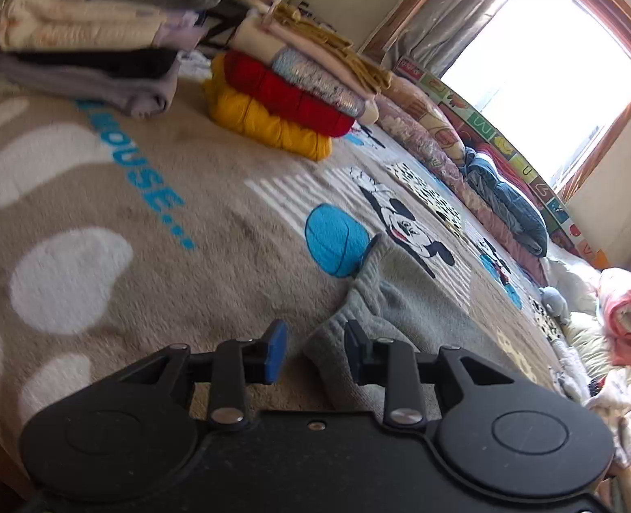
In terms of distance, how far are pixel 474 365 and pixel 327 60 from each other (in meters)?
0.365

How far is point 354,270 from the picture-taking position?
0.288m

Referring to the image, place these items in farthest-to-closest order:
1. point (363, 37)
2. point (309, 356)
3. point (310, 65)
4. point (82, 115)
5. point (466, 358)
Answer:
1. point (363, 37)
2. point (310, 65)
3. point (82, 115)
4. point (309, 356)
5. point (466, 358)

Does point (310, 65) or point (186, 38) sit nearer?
point (186, 38)

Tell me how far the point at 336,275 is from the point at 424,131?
1.218 meters

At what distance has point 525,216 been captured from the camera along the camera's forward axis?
1.133 m

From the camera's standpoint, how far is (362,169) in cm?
56.8

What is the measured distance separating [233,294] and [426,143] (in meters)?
1.260

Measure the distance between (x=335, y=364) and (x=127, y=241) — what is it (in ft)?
0.484

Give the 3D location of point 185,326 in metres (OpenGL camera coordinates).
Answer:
(-0.071, -0.038, -0.152)

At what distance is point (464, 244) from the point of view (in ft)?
2.204

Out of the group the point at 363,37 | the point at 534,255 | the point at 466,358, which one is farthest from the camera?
the point at 363,37

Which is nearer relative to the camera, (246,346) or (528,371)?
(246,346)

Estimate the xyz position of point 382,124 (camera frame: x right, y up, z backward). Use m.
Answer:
(0.292, 0.577, -1.218)

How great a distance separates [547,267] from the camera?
3.679ft

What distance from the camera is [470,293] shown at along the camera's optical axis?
0.447 m

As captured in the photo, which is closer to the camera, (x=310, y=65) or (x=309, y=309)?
(x=309, y=309)

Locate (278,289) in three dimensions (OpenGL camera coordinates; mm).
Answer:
(-26, -23, -213)

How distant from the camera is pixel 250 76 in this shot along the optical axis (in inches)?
12.29

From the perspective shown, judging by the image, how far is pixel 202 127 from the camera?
1.042 feet

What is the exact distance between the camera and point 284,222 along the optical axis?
277 millimetres

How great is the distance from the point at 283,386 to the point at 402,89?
4.772ft

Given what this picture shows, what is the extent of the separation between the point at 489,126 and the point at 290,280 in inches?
67.47
